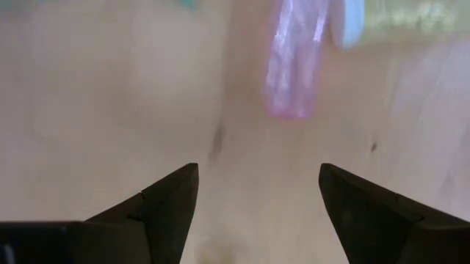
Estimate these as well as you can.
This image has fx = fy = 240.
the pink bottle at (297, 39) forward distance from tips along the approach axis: 1.4 inches
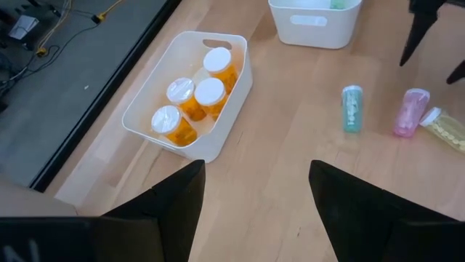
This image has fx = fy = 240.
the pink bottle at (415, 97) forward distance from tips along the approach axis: 8.1 inches
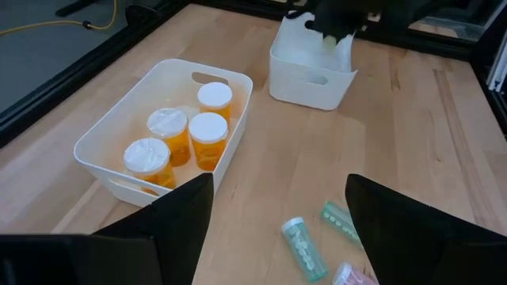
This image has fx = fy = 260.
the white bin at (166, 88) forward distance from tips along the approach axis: 11.2 inches
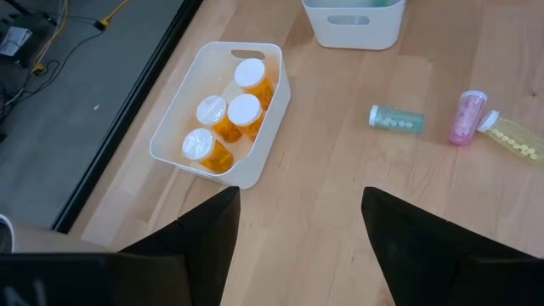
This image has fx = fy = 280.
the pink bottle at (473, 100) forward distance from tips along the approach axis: 9.1 inches
